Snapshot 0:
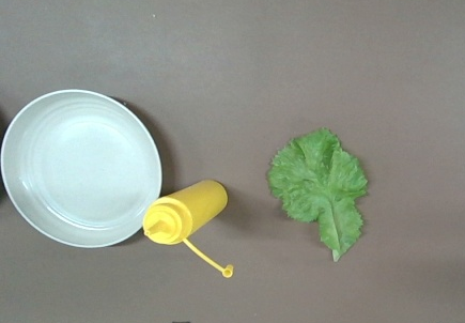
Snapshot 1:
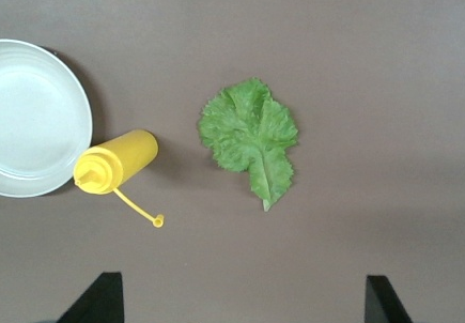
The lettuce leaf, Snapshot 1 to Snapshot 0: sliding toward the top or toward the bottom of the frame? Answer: toward the bottom
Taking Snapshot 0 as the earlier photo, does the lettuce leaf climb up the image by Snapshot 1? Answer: yes
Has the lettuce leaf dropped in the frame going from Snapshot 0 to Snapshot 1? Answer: no
